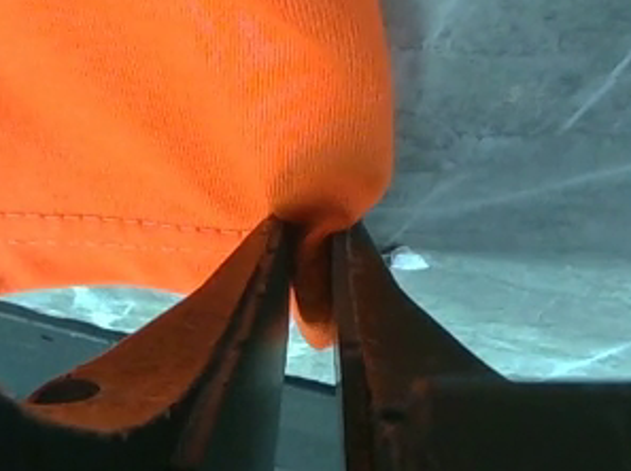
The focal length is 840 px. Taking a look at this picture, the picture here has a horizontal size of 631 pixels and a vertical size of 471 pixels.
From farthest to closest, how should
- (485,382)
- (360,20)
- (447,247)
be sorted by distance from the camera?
(447,247) → (360,20) → (485,382)

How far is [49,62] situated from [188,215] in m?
0.037

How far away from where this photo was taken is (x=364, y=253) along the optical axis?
12.6cm

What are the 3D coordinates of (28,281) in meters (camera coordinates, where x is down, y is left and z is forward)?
(0.009, 0.057, 0.169)

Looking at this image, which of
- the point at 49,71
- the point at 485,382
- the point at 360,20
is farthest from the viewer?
the point at 49,71

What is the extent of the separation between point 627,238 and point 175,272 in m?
0.081

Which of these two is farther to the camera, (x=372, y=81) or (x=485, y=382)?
(x=372, y=81)

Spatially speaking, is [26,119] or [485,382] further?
[26,119]

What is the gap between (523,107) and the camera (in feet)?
0.365

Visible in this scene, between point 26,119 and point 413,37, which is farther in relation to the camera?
point 26,119

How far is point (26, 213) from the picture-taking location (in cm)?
15.4

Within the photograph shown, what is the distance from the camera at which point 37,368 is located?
259 millimetres

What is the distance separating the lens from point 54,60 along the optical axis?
119 millimetres

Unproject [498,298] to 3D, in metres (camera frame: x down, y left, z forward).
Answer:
(0.011, -0.034, 0.159)

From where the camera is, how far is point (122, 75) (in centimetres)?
11.8

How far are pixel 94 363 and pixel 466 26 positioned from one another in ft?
0.191

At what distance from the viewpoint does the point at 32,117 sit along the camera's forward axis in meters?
0.133

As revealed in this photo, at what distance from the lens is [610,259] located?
0.453 feet

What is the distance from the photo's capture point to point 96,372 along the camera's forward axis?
0.276 ft

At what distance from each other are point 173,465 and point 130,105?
0.063 meters

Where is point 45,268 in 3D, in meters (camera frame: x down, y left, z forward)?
(0.006, 0.052, 0.165)

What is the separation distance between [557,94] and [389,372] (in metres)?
0.047
